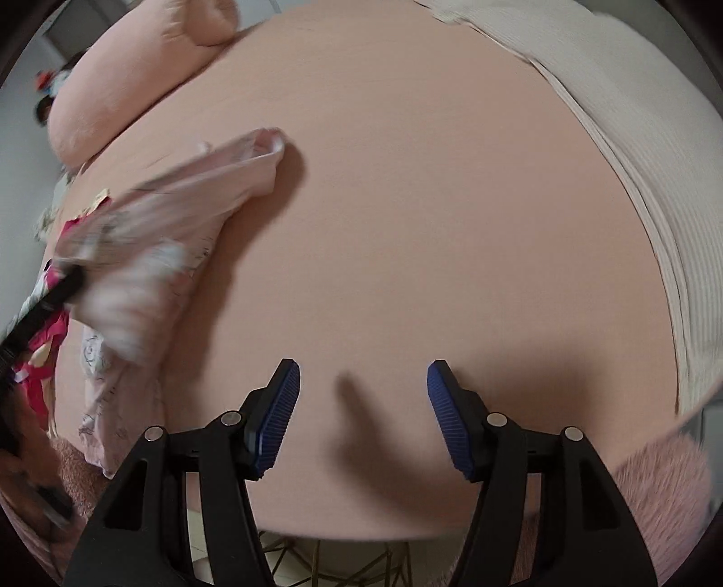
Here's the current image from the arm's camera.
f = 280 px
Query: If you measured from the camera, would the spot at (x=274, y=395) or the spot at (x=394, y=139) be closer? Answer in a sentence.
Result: The spot at (x=274, y=395) is closer to the camera.
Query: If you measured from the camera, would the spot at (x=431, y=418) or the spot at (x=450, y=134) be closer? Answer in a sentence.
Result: The spot at (x=431, y=418) is closer to the camera.
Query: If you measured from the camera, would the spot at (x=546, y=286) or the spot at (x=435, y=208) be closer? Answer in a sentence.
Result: The spot at (x=546, y=286) is closer to the camera.
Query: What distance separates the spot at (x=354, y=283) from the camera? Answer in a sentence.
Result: I'd say 0.153m.
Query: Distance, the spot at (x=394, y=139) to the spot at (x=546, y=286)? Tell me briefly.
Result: About 0.145m, straight-line.
